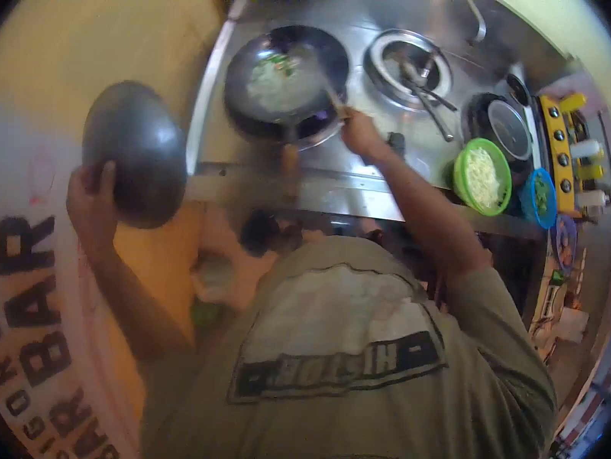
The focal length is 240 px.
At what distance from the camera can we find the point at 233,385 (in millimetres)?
182

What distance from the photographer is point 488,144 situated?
0.569 metres

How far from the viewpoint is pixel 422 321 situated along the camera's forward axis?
201 millimetres

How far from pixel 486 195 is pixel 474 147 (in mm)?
157

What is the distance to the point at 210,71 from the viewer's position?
62.9cm

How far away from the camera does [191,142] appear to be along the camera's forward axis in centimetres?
64.7

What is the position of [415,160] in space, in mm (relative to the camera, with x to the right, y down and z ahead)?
(355, -222, 683)

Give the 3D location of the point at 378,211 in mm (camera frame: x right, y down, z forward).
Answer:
(268, -66, 842)

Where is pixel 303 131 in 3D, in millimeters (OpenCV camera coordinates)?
(-4, -282, 643)

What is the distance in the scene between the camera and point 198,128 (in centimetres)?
64.4

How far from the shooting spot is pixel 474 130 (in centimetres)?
61.3

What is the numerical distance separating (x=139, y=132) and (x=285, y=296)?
0.284 m

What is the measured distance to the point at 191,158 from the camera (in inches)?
25.78

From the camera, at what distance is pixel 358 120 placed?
1.312 feet
